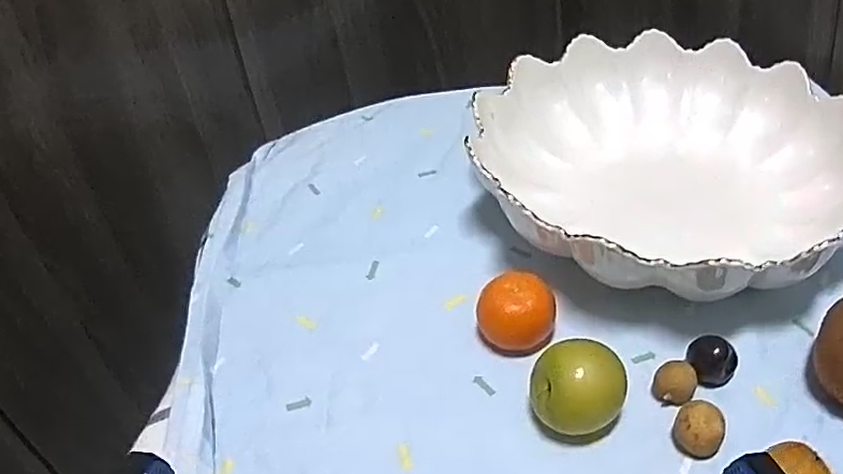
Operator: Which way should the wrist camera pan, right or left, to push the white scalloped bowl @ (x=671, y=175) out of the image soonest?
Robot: Left.
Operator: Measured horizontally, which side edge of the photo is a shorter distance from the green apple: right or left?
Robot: Right.
